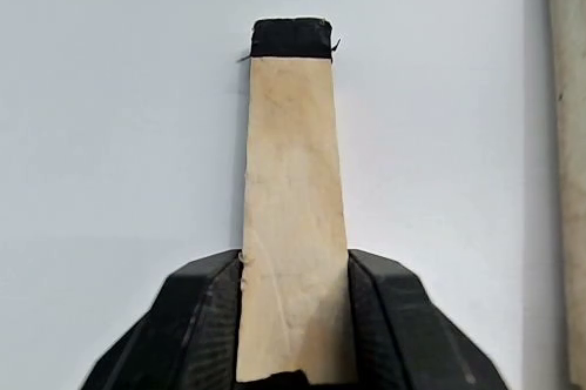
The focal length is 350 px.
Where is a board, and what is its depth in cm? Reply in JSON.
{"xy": [296, 323], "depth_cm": 8.3}
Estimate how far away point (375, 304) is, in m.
0.07
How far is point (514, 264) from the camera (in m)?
0.10
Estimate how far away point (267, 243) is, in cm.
9.2
